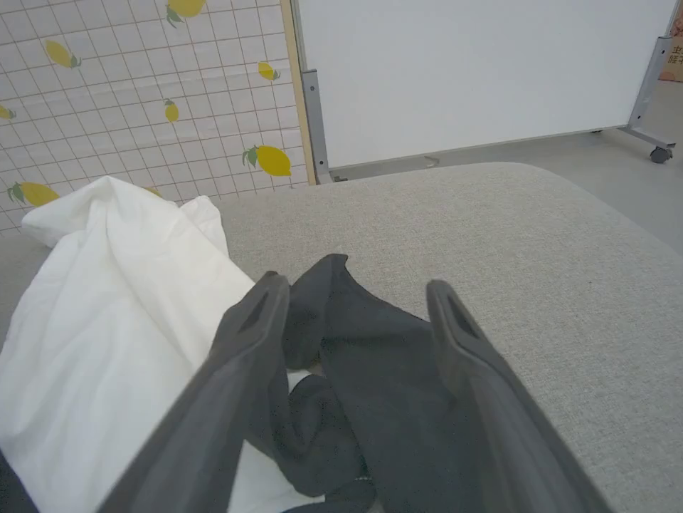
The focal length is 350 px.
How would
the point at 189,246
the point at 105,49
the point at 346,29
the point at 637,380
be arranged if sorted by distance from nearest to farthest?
the point at 637,380
the point at 189,246
the point at 105,49
the point at 346,29

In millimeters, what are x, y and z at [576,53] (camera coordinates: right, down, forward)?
(729, -630, 1054)

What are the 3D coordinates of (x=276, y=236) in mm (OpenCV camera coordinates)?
(-65, -20, 353)

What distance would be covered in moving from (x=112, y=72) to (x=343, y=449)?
0.90 meters

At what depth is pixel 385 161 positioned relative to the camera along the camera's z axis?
1.18 metres

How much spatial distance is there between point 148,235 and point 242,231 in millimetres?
88

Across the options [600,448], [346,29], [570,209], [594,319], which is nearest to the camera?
[600,448]

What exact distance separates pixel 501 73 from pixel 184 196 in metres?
1.00

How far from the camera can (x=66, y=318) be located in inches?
10.50

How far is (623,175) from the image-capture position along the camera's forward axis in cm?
111.2

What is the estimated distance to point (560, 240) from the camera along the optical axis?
336 mm

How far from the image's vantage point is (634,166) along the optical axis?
114.8cm

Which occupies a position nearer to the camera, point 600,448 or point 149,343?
point 600,448

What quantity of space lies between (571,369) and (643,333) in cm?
7.3

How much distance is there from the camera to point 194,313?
266 mm

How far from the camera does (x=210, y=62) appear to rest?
76.3cm

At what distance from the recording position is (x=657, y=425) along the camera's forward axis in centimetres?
20.2

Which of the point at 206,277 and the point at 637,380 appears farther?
the point at 206,277

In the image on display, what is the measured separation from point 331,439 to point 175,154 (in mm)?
868

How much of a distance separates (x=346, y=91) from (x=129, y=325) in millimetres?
941

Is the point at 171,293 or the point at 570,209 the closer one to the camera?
the point at 171,293

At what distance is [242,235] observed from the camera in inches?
14.15

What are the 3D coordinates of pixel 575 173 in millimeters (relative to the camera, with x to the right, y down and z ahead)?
(779, -276, 1147)
